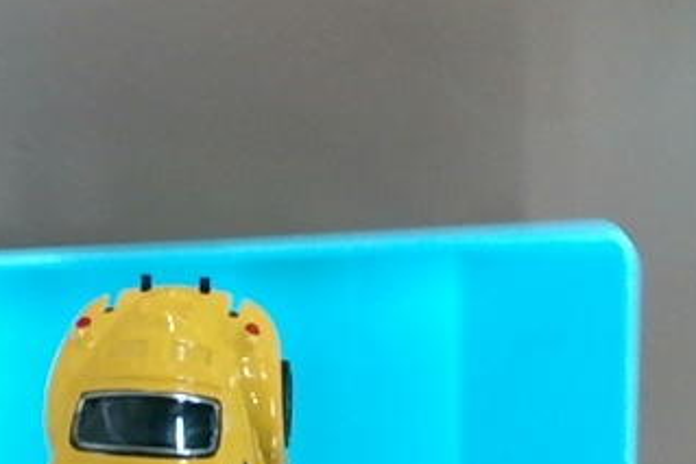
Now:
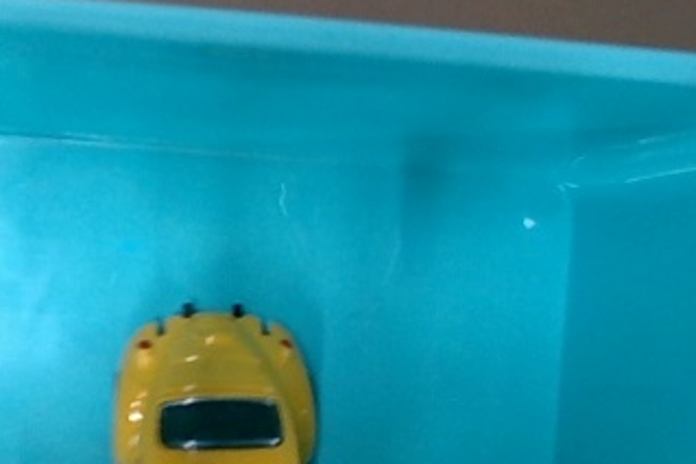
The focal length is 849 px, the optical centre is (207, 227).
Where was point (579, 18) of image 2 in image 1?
[449, 148]
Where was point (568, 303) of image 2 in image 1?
[457, 304]
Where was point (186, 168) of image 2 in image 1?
[258, 260]
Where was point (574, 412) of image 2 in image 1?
[467, 362]
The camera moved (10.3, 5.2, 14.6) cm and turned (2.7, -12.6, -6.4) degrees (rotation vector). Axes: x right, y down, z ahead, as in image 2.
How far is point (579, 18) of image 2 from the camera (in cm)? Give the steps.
Match in image 1: (449, 148)
Lens distortion: small
Corrected for the turn = (449, 148) rotated by (-2.7, 12.6, 6.4) degrees = (673, 224)
Disparity in y = 224 - 18 = 206 px
Pixels from centre = 224 - 227 = -3 px
Depth = (focal length × move down - pixels from centre × move ahead) / disparity = (849 × 5.2 - (-3) × 14.6) / 206 = (4414.8 - (-43.8)) / 206 = 4458.6 / 206 = 21.6 cm
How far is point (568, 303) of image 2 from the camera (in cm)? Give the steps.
Match in image 1: (457, 304)
Lens distortion: small
Corrected for the turn = (457, 304) rotated by (-2.7, 12.6, 6.4) degrees = (666, 395)
Disparity in x = 666 - 568 = 98 px
Pixels from centre = 666 - 207 = 459 px
Depth = (focal length × move right - pixels from centre × move ahead) / disparity = (849 × 10.3 - 459 × 14.6) / 98 = (8744.7 - 6701.4) / 98 = 2043.3 / 98 = 20.8 cm
